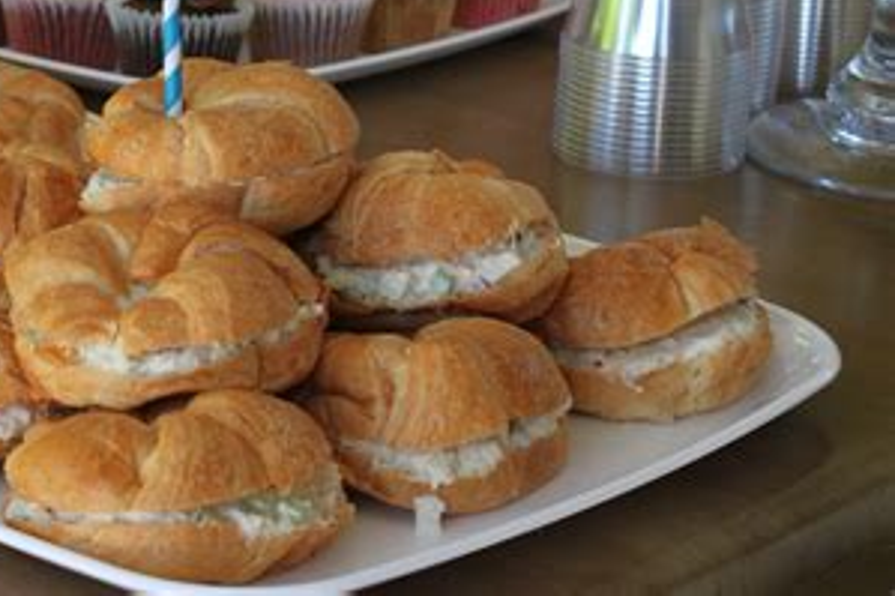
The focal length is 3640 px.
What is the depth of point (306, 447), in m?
1.35
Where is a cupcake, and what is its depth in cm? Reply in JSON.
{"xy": [196, 28], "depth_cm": 184.9}
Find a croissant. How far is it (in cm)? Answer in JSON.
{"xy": [184, 489], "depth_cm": 133.3}
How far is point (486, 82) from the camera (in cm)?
188.7
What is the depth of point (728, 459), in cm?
145.7
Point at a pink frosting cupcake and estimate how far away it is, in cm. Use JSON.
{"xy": [306, 13], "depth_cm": 188.3}
